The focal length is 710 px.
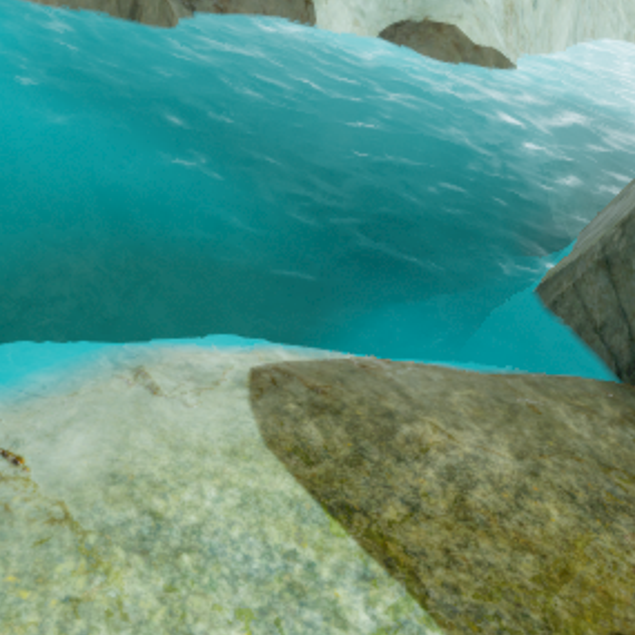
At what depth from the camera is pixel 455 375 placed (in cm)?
818

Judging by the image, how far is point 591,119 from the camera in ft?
105

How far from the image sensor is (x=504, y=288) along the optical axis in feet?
50.0

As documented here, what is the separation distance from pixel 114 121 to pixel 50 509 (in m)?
13.0

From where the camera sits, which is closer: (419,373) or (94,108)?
(419,373)

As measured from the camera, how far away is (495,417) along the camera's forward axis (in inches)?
300

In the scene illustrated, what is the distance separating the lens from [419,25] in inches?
849

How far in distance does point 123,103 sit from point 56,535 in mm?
13390

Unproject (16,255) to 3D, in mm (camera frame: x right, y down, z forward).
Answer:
(-6471, -1313, 14756)

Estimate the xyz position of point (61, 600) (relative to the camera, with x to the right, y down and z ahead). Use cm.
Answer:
(-169, 186, 441)

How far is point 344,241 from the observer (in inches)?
739

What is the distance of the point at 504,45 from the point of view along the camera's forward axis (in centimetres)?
2335

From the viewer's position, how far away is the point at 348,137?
64.8 ft

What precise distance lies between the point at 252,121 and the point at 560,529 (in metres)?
14.1

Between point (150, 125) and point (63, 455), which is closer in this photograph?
point (63, 455)

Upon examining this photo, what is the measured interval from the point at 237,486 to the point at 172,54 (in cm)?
1328

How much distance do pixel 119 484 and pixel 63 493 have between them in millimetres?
435

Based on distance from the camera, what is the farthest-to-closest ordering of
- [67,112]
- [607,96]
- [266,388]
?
[607,96] > [67,112] > [266,388]

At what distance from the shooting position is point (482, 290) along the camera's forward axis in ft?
50.5

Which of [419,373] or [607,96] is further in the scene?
[607,96]

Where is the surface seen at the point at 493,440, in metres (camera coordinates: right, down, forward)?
(1.72, 1.25, 7.28)

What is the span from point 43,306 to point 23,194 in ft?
8.40

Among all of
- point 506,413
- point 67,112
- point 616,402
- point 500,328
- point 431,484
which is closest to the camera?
point 431,484
